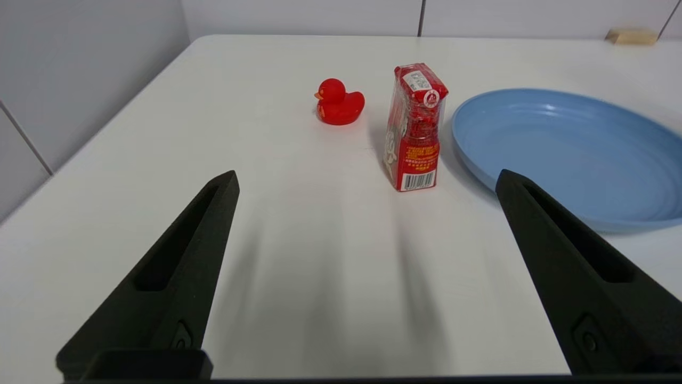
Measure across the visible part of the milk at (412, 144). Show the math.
True size ~ 9.9 cm
Edges: (406, 191), (423, 63)
Apparent size = sqrt((423 - 406)**2 + (191 - 63)**2) = 129 px
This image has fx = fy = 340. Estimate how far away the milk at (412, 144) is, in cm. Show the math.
Depth = focal length * true size / apparent size = 340 * 9.9 / 129 = 26.1 cm
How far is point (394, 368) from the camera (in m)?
0.18
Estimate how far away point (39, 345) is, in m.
0.19
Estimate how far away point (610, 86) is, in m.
0.44
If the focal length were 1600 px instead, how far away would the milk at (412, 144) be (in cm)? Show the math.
Depth = focal length * true size / apparent size = 1600 * 9.9 / 129 = 122.8 cm
